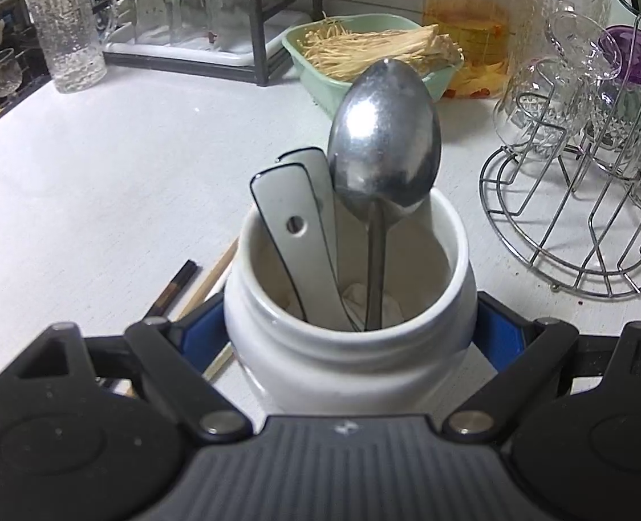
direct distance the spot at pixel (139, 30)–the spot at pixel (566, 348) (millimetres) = 593
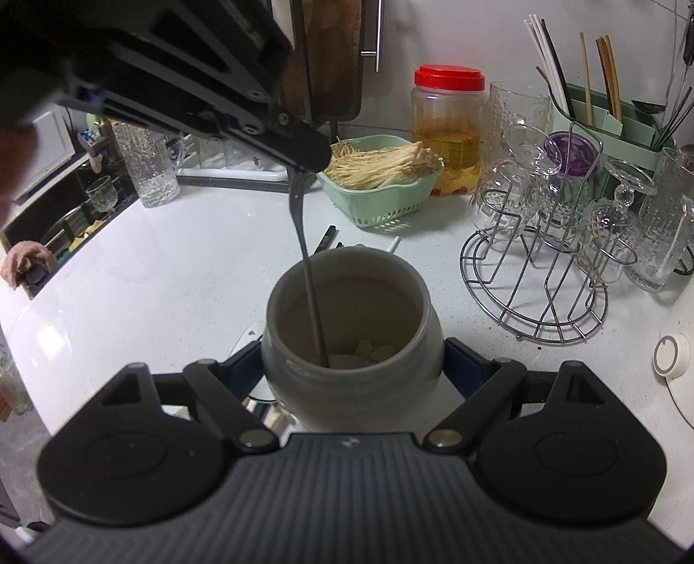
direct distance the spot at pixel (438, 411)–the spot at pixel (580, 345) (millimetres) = 156
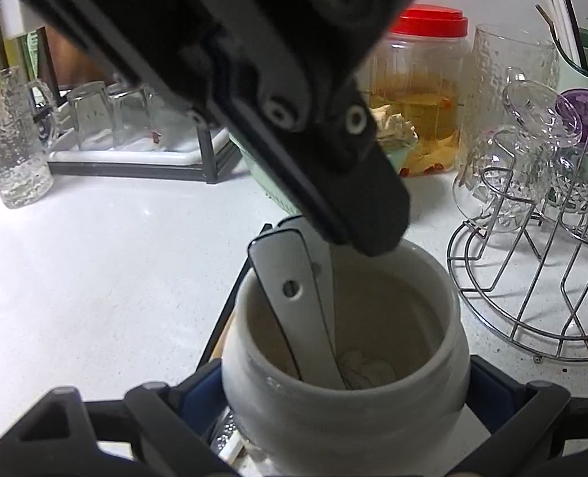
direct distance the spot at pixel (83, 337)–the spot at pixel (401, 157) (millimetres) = 285
